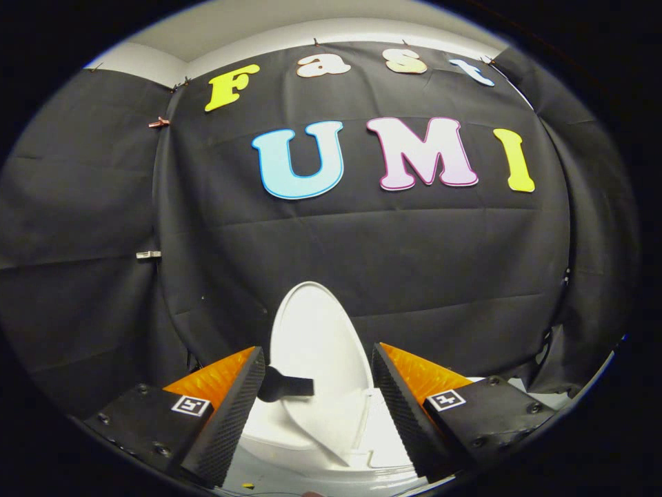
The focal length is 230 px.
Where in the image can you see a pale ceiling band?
(298, 27)

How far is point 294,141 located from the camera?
2.349 feet

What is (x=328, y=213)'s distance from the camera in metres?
0.72

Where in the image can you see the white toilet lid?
(318, 351)

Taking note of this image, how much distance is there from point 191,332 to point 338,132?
3.655 ft

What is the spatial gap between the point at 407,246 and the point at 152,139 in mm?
1280

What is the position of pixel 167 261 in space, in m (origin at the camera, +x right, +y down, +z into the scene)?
(-0.685, 0.058, 0.770)

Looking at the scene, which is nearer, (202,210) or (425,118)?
(425,118)

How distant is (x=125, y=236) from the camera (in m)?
0.63

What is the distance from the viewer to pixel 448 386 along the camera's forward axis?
8.1 centimetres

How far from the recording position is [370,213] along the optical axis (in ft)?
2.33

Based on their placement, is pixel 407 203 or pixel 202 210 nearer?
pixel 407 203

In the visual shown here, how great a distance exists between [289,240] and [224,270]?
28.9cm

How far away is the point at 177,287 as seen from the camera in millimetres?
781

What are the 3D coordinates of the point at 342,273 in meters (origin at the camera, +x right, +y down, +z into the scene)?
(0.038, 0.094, 0.733)

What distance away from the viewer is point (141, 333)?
63.0cm

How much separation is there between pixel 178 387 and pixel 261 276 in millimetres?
704

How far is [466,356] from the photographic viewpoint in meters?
0.70
